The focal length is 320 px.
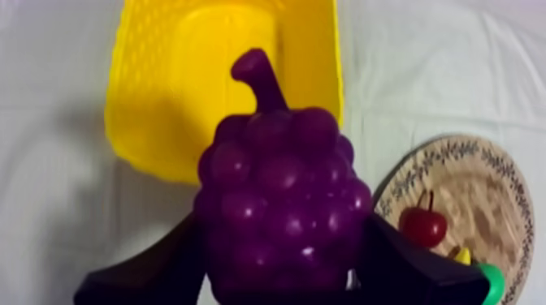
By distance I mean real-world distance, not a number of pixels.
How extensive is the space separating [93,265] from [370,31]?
17.99 inches

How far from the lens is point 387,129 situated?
368 mm

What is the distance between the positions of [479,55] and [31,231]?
691 mm

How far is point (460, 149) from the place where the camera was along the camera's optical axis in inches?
14.43

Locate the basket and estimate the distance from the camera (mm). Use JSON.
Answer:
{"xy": [220, 72], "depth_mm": 350}

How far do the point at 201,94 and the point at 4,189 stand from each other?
30.1 centimetres

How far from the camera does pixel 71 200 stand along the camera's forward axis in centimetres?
31.4

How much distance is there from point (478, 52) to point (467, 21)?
0.06 metres

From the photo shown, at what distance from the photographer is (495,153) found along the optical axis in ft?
1.22

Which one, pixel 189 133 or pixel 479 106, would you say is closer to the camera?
pixel 189 133

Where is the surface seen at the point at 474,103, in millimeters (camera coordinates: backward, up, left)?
(-389, 76, -297)

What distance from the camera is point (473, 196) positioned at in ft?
1.22

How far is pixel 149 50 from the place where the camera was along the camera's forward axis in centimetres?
29.3

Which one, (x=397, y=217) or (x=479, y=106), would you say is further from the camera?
(x=479, y=106)

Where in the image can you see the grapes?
(280, 207)

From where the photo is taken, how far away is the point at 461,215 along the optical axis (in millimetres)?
366

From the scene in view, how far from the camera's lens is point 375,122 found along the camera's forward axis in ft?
1.20

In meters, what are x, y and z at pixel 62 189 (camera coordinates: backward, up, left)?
(-0.314, -0.041, 0.251)
